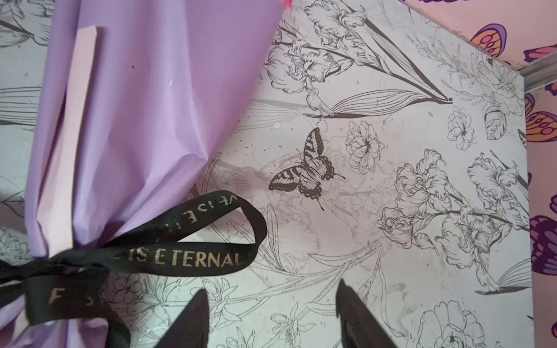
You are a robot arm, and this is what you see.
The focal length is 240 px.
Input: Which lies at the greater depth: the point at (196, 203) or the point at (369, 293)? Tell me briefly.
Output: Probably the point at (369, 293).
Input: Depth to the point at (48, 107), please. Tell me briefly.
Output: It's about 14.3 cm away.
Input: What distance is the point at (392, 326) from the camera at? Tell me briefly.
Output: Estimated at 27.1 cm.
Input: Is it the point at (8, 148) or the point at (447, 70) that's closer to the camera? Tell me briefly.
Output: The point at (8, 148), it seems.
Input: Based on this photo, what's the distance between the point at (48, 107) and the point at (369, 293)? Tell me briefly.
Output: roughly 31.5 cm
Input: Tell me how far into the scene the point at (256, 180) sits, measured from the camera. Tell me briefly.
Output: About 25.2 cm.
Input: Distance of the point at (447, 70) relative to the point at (8, 148)? Tell me briefly.
Output: About 53.6 cm.
